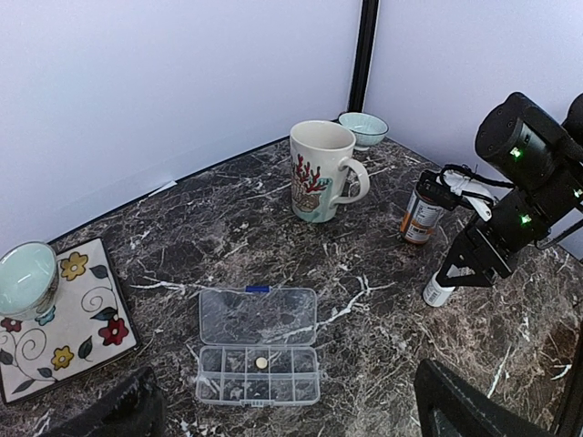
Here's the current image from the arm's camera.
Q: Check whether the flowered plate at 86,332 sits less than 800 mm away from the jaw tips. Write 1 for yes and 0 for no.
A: 1
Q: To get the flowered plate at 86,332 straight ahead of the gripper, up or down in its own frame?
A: down
